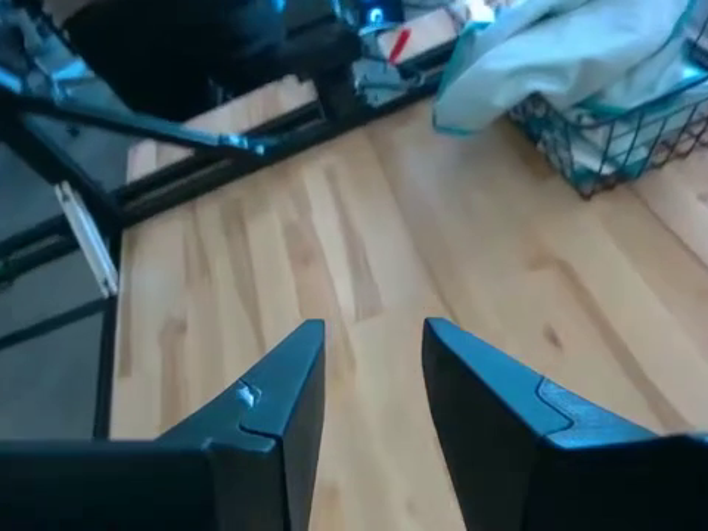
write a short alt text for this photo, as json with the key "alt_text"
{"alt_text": "a dark two-fingered gripper over a wooden surface, with cloths in a wire basket and a black metal frame behind"}
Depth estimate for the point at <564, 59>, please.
409 mm
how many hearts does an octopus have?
three hearts
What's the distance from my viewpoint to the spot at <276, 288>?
536 mm
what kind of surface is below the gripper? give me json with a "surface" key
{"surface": "light wood with a visible grain"}
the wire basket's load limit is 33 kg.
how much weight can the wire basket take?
the wire basket can take up to 33 kg.
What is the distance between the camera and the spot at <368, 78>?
619 mm
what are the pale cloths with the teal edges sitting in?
they're in a dark wire basket.
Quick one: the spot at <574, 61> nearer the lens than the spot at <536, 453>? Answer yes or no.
no
